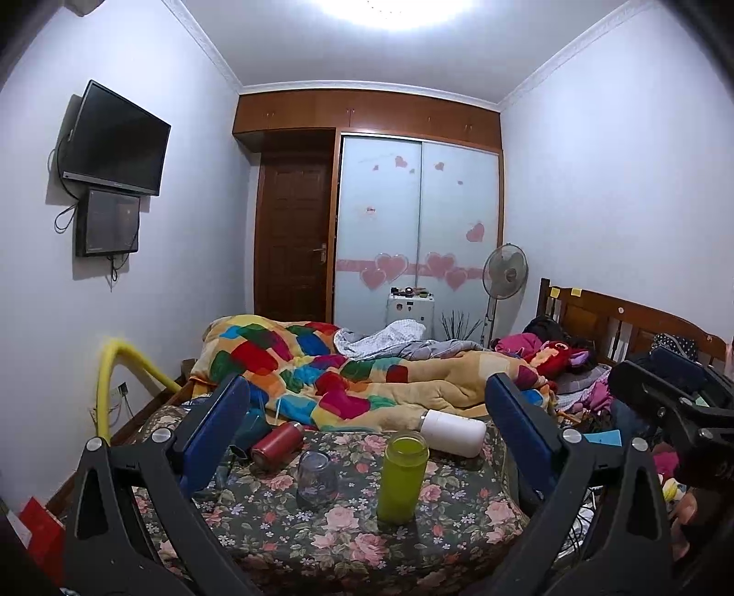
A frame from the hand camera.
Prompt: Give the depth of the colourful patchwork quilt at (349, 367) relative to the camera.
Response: Roughly 108.9 centimetres from the viewpoint.

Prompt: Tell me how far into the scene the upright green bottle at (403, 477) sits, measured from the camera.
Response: About 31.8 centimetres.

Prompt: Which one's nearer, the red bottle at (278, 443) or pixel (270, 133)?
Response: The closer one is the red bottle at (278, 443).

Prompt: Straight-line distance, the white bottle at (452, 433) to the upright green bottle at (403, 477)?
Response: ~21.9 centimetres

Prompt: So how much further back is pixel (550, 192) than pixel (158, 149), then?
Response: It's 50.4 centimetres farther away.

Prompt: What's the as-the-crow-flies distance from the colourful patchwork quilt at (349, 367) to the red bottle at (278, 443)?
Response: It's about 62.1 centimetres.

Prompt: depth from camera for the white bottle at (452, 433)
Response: 49.7 centimetres, roughly.

